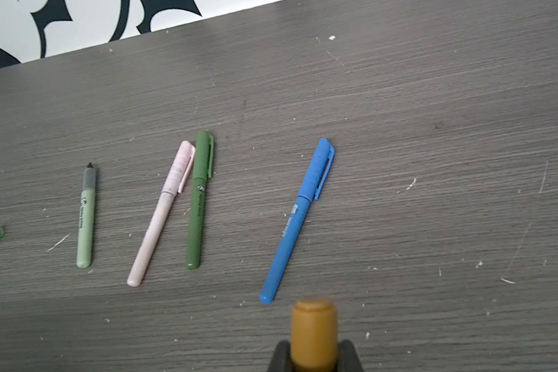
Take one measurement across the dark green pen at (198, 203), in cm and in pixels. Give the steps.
Physical size ≈ 13.6 cm
Edge pixels: (191, 269), (206, 131)
Size in the image = √((206 - 191)² + (269 - 131)²) = 139 px
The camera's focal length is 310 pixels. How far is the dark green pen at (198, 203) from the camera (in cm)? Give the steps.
Depth = focal length × physical size / size in the image = 310 × 13.6 / 139 = 30.3 cm
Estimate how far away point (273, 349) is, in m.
0.215
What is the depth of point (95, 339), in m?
0.251
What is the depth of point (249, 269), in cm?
25.0
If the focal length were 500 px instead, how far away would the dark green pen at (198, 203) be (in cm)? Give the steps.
Depth = focal length × physical size / size in the image = 500 × 13.6 / 139 = 48.9 cm
